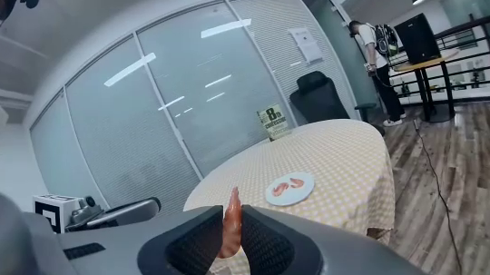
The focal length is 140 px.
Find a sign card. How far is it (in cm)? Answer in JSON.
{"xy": [273, 122], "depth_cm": 95.8}
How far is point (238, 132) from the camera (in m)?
1.250
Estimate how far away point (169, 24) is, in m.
1.122
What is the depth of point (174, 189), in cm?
117.8
